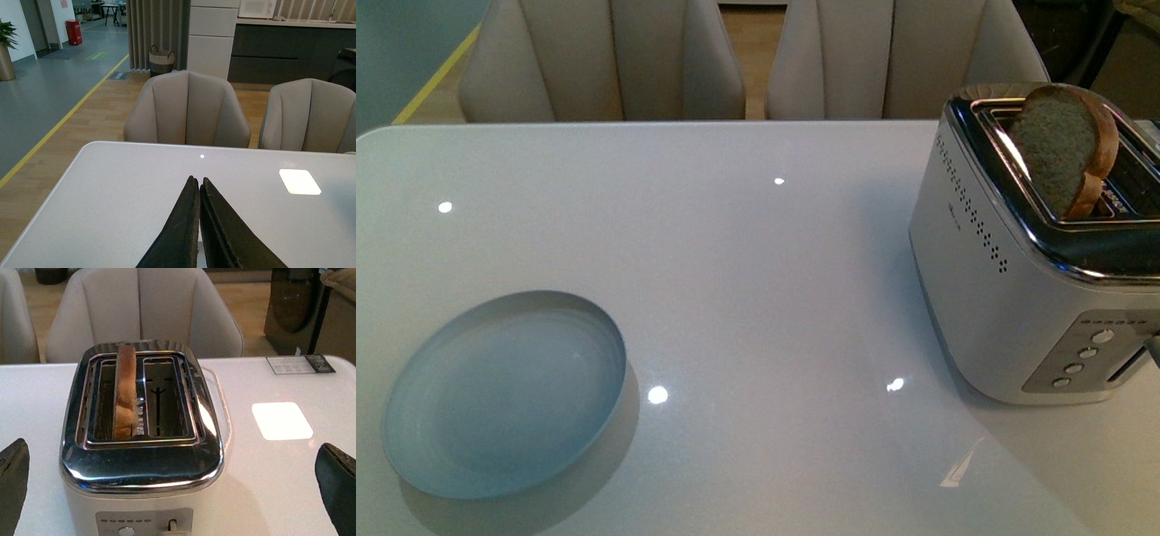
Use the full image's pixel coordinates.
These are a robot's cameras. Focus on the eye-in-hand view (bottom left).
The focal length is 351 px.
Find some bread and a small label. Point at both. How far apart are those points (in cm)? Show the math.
Bread: at (123, 392), depth ≈ 34.3 cm
Small label: at (298, 363), depth ≈ 78.6 cm
Gap in the image plane ≈ 37.2 cm
Depth gap = 78.6 − 34.3 = 44.3 cm
Distance = √(gap in the image plane² + depth gap²) = √(37.2² + 44.3²) = 57.8 cm
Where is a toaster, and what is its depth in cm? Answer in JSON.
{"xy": [144, 510], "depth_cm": 29.0}
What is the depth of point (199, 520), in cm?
30.8
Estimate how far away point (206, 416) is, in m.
0.351
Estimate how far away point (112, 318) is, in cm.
92.0
